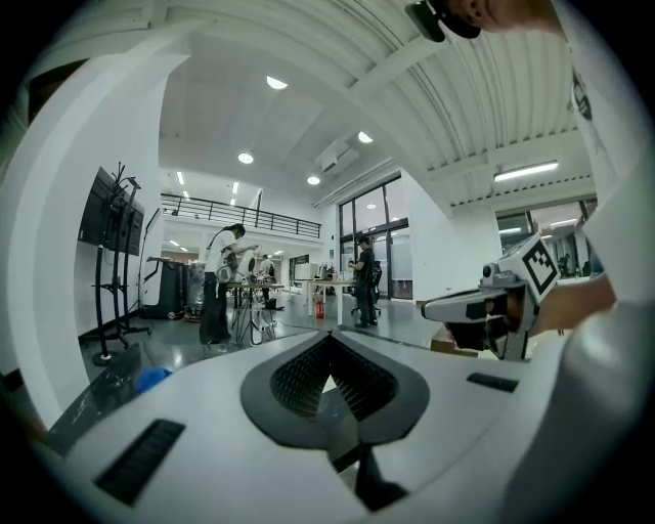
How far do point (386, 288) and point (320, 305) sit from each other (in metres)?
3.177

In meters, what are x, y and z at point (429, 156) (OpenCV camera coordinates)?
(1.581, -1.561, 1.884)

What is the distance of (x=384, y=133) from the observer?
4.635 feet

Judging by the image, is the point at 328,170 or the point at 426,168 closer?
the point at 426,168

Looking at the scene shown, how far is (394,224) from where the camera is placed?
508.0cm

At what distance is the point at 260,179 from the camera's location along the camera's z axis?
18.717ft

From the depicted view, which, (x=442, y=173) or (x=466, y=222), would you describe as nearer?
(x=442, y=173)

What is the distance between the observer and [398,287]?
4.911m

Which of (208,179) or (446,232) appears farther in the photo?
(208,179)

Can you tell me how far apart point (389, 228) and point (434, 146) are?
11.998 feet

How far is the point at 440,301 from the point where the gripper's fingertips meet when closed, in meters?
0.143

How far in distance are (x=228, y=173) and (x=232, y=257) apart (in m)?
5.607

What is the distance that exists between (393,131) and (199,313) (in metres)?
3.935

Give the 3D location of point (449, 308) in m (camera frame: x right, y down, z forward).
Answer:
(0.147, 0.063, 0.151)

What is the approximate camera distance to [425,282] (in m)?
4.023

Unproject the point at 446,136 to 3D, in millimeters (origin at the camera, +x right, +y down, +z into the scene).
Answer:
(1605, -1615, 1439)

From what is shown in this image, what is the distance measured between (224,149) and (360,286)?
20.736 ft

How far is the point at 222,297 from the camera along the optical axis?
158.2 centimetres

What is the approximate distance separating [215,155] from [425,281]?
834.8 cm

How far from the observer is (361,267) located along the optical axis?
2.577 meters

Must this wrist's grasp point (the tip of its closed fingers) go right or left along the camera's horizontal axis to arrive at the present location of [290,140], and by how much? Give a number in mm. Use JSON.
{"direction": "left", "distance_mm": 1296}

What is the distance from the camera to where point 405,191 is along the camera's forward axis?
452.0cm

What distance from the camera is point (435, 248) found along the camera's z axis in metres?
3.865

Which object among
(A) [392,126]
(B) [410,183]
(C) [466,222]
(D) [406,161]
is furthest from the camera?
(B) [410,183]

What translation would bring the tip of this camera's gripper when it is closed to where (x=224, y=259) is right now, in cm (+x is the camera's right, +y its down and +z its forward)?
(-119.2, -1.6, 147.1)

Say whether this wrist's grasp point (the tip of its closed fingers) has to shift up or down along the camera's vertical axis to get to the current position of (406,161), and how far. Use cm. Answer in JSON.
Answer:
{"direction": "up", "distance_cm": 138.9}

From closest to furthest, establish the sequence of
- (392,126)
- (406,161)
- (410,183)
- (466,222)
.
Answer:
1. (392,126)
2. (406,161)
3. (466,222)
4. (410,183)
